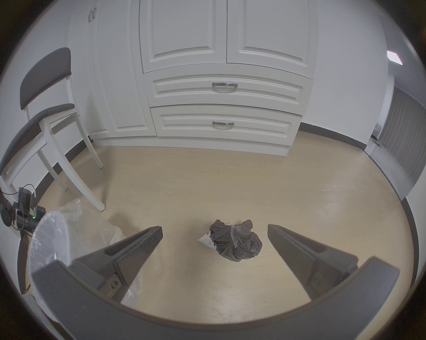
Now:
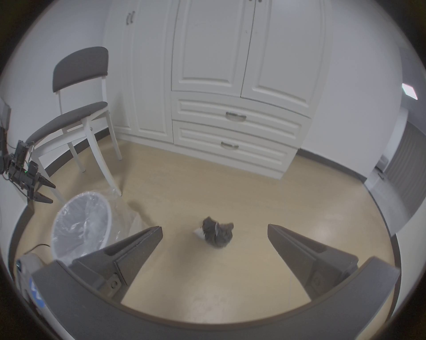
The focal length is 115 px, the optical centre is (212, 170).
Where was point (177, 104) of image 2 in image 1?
[152, 88]
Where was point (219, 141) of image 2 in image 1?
[209, 122]
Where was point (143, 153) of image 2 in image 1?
[125, 155]
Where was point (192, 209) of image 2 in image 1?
[192, 210]
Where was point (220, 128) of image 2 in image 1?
[208, 104]
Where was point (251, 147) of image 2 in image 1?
[249, 122]
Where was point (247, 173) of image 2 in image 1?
[248, 154]
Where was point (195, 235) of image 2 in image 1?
[202, 245]
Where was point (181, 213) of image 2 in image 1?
[179, 218]
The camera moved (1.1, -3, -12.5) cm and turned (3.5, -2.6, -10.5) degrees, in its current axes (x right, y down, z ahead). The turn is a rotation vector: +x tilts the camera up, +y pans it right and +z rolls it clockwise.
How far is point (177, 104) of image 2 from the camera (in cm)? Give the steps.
Same point in image 1: (152, 88)
Lens distortion: too large to triangulate
Estimated depth ≈ 61.5 cm
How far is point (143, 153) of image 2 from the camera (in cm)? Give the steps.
Same point in image 1: (125, 155)
Lens distortion: too large to triangulate
Estimated depth ≈ 81.5 cm
